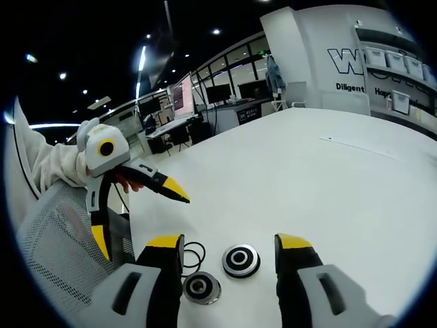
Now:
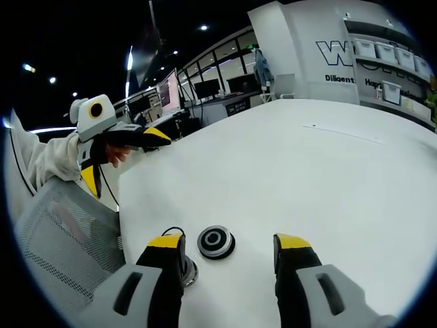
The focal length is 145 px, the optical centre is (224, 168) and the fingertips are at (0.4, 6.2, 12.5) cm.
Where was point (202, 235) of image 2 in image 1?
[227, 253]
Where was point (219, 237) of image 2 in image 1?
[246, 257]
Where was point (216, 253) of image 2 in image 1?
[242, 273]
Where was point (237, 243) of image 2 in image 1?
[261, 262]
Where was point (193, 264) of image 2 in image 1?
[217, 283]
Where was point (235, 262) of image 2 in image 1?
[259, 280]
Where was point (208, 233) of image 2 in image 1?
[234, 252]
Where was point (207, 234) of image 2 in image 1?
[232, 253]
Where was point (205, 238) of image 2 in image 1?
[231, 257]
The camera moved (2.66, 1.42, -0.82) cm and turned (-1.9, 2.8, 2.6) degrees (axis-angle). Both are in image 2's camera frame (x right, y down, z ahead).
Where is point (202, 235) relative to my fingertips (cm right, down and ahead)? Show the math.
Match in image 1: (227, 253)
Lens distortion: too large to triangulate
Depth ≈ 16.1 cm
Right of the camera ≈ -2.7 cm
Down from the camera ≈ 8.1 cm
From the fingertips = (right, down, depth) − fingertips = (-2.7, 8.1, 16.1) − (0.4, 6.2, 12.5) = (-3.1, 1.9, 3.6) cm
Is that point where the fingertips would close? no
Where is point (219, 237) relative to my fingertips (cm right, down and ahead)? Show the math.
Match in image 1: (246, 257)
Lens distortion: too large to triangulate
Depth ≈ 15.0 cm
Right of the camera ≈ -0.6 cm
Down from the camera ≈ 7.8 cm
From the fingertips = (right, down, depth) − fingertips = (-0.6, 7.8, 15.0) − (0.4, 6.2, 12.5) = (-1.0, 1.6, 2.5) cm
Is that point where the fingertips would close? no
